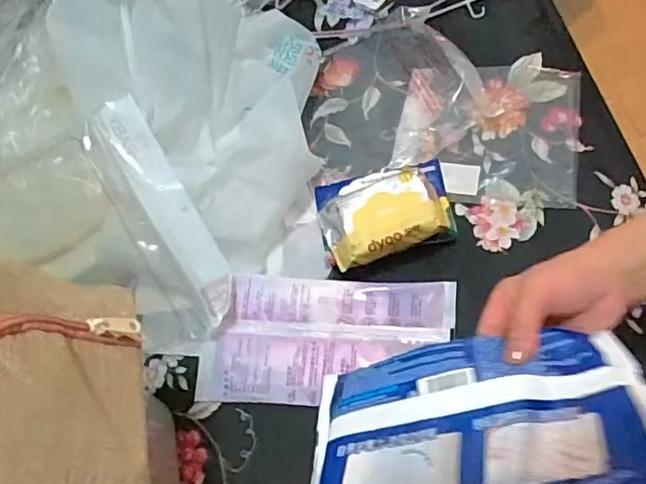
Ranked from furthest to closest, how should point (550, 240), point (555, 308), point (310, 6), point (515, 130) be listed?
1. point (310, 6)
2. point (515, 130)
3. point (550, 240)
4. point (555, 308)

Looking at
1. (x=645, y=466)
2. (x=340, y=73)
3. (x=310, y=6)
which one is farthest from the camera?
(x=310, y=6)

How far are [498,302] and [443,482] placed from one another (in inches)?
5.11

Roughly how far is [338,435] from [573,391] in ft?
0.487

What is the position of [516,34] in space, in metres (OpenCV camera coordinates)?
(0.282, -0.304, 0.775)

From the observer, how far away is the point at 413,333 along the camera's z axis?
0.617 m

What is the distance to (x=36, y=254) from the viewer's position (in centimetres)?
69.9

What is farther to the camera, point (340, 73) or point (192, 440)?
point (340, 73)

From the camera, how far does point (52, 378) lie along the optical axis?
1.028ft

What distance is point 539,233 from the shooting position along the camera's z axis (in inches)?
24.44

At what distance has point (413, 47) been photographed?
752 mm

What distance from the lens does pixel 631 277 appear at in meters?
0.371

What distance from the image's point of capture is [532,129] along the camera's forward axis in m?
0.668

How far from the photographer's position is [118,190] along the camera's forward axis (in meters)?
0.618

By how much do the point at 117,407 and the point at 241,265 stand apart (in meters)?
0.315

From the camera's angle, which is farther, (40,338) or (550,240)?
(550,240)

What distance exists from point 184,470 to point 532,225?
456 millimetres

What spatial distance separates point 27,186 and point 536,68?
61.8 centimetres

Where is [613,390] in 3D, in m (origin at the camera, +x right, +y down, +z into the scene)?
(0.174, 0.090, 0.325)

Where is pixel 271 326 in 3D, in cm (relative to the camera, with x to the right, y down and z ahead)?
(-5.1, 9.0, 63.9)

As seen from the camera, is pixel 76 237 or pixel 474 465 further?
pixel 76 237

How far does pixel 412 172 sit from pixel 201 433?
0.356 m

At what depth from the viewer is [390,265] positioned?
64.4 centimetres
